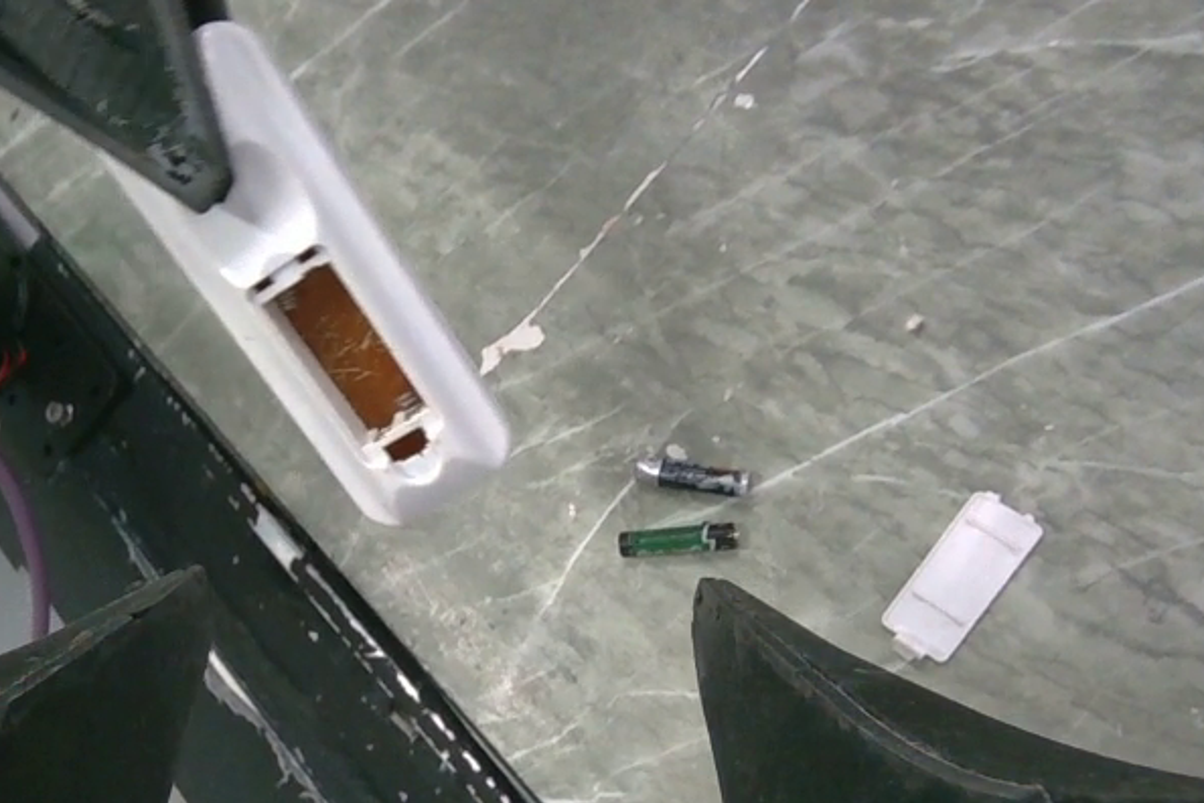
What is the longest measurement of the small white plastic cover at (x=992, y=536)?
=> 6.0 centimetres
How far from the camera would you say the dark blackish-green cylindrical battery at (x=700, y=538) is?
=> 32.1 centimetres
